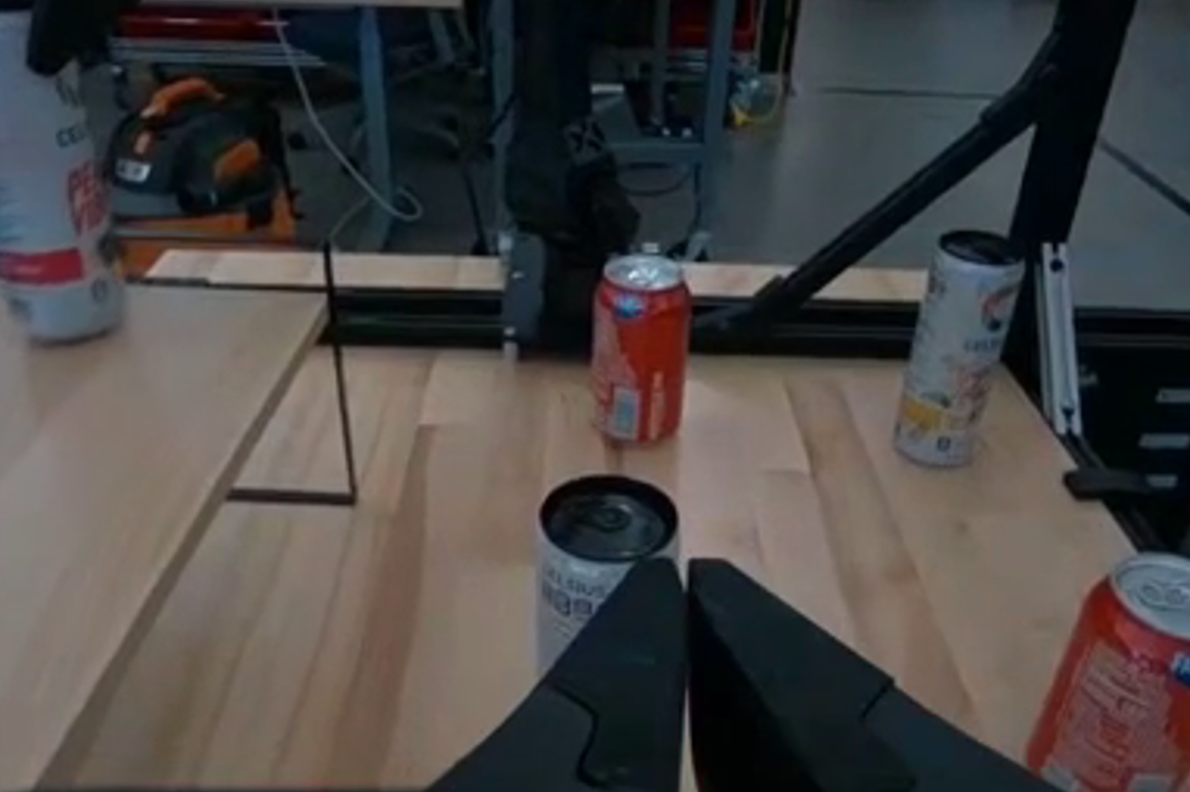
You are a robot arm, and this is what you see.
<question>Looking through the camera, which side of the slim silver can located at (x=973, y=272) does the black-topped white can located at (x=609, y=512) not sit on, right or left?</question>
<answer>right</answer>
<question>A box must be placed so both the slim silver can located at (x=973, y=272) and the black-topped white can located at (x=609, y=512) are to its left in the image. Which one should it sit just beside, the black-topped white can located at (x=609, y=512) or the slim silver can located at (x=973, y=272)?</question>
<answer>the slim silver can</answer>
